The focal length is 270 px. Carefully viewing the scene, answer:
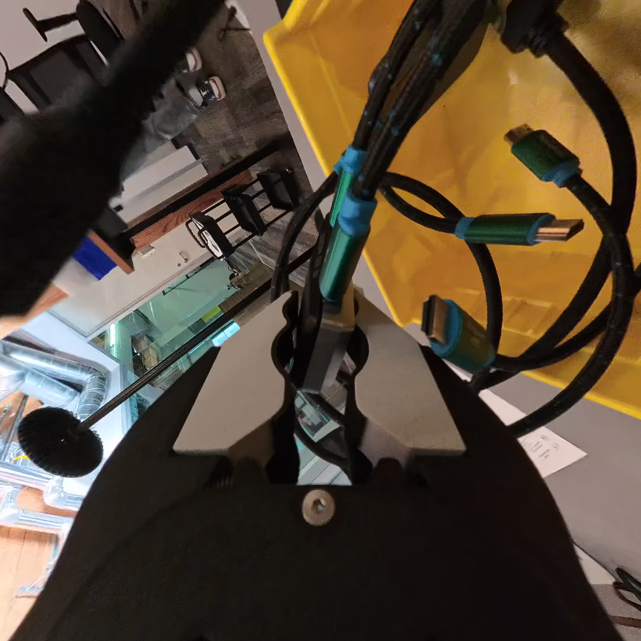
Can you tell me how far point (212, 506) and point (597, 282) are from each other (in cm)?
15.9

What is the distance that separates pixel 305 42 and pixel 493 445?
0.679 feet

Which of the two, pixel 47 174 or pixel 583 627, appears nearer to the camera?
pixel 583 627

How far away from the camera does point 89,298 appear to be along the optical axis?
315.6 centimetres

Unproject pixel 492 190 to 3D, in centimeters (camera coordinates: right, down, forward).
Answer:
(12.9, -9.7, 20.1)

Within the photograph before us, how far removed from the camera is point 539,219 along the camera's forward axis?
0.309 feet

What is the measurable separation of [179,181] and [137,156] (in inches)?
62.70

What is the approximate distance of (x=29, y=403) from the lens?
2.827 meters

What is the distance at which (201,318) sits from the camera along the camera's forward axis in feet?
15.971

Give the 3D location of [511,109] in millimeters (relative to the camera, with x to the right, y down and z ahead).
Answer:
(115, -127, 162)

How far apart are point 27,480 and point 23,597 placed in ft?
2.875

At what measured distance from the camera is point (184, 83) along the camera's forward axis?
1.816 metres

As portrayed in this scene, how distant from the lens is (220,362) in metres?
0.087

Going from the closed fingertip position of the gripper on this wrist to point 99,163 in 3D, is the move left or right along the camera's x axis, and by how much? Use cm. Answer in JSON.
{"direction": "left", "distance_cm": 5.4}

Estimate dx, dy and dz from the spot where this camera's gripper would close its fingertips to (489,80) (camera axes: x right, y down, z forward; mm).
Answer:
(101, -128, 9)

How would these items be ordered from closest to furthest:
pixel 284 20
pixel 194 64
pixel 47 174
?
pixel 47 174 → pixel 284 20 → pixel 194 64

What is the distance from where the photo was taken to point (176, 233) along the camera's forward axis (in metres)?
3.391

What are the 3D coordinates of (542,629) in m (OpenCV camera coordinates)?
(0.030, 0.042, 0.037)

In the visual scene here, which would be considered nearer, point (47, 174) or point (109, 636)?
point (109, 636)

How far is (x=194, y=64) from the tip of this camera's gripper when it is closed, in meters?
2.302

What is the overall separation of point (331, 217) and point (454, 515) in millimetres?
103

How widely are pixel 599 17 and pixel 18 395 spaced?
431.6cm

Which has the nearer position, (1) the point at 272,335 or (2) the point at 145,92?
(2) the point at 145,92

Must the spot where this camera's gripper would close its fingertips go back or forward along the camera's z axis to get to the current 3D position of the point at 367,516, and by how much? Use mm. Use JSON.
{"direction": "back", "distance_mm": 104}

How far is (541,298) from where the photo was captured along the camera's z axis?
0.594 ft

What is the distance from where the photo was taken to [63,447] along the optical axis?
1.290m

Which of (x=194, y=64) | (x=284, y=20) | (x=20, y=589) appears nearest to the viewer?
(x=284, y=20)
